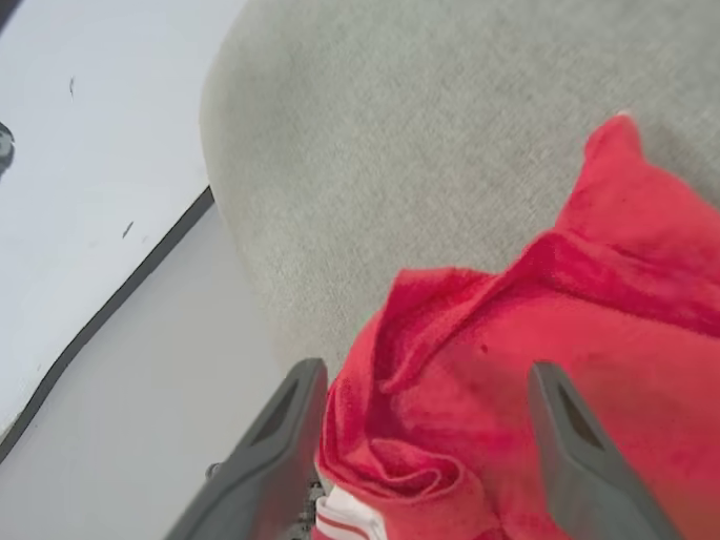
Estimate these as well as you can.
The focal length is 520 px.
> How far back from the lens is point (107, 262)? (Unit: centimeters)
92.2 centimeters
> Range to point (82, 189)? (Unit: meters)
0.821 meters
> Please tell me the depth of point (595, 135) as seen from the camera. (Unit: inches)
6.0 inches
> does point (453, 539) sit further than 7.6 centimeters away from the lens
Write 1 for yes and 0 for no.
1
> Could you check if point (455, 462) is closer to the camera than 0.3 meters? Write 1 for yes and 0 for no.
1
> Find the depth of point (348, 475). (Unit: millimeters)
143 millimeters
